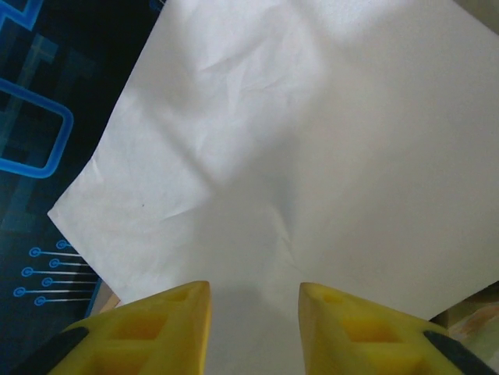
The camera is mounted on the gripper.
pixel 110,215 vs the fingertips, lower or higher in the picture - higher
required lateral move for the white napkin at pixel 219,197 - left
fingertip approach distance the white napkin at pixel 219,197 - 7 cm
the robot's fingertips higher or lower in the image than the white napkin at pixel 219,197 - lower
